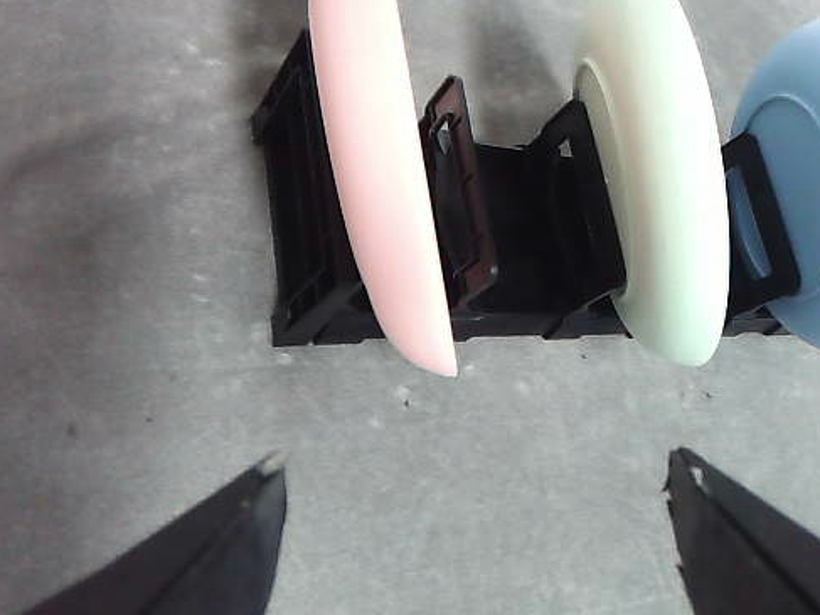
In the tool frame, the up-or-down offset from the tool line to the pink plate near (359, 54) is six centimetres up.
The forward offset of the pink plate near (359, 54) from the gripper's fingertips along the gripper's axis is thirteen centimetres.
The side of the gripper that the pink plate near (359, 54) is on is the left.
